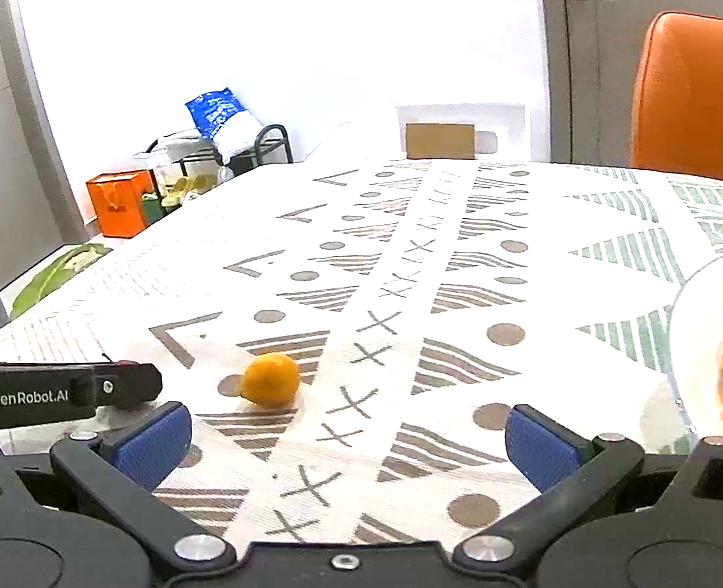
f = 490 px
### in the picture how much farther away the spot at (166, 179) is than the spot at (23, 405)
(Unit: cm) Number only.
185

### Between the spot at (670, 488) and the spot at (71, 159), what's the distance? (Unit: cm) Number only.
292

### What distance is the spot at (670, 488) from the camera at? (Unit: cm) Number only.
6

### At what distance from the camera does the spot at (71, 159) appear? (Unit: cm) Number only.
234

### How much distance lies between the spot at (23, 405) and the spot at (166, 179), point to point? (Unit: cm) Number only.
206

